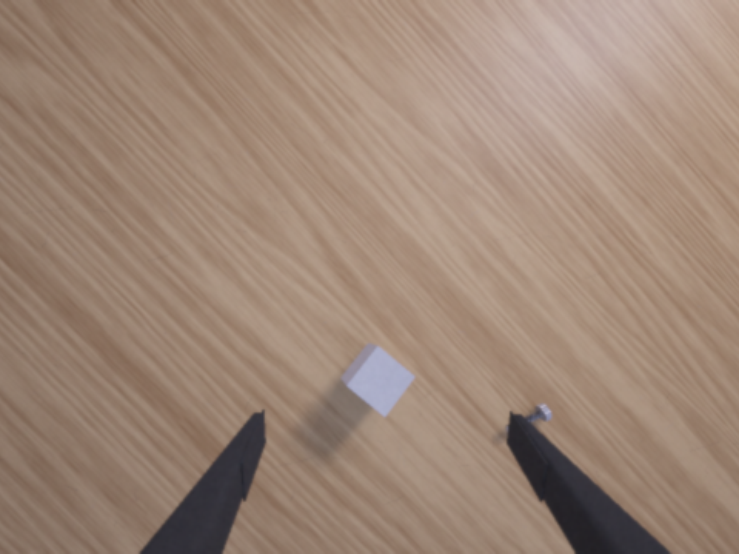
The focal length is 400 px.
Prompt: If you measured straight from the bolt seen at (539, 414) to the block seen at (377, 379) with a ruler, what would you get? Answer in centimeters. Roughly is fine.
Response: 10

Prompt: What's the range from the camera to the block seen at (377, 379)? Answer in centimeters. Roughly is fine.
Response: 20

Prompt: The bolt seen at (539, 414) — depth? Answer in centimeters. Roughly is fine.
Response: 23

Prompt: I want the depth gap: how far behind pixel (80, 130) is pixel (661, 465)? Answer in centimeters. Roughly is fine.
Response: 5

